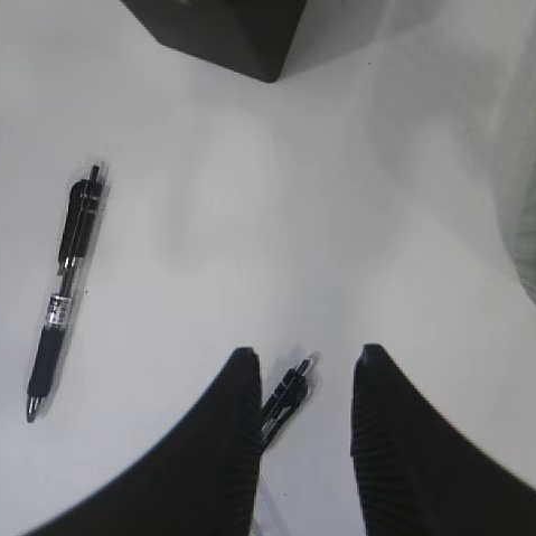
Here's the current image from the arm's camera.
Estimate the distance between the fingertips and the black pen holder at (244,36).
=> 16.3 cm
